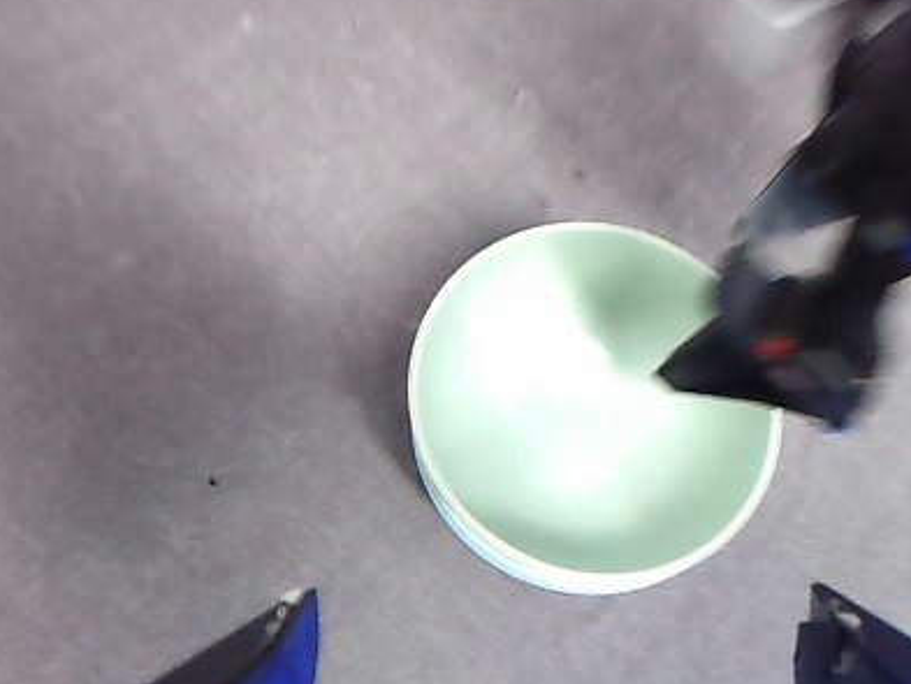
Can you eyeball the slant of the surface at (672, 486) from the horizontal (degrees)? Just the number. 42
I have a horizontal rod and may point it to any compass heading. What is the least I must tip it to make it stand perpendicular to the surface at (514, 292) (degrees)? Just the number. 40
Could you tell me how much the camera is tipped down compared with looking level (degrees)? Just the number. 68
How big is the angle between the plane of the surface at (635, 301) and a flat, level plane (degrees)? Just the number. 37
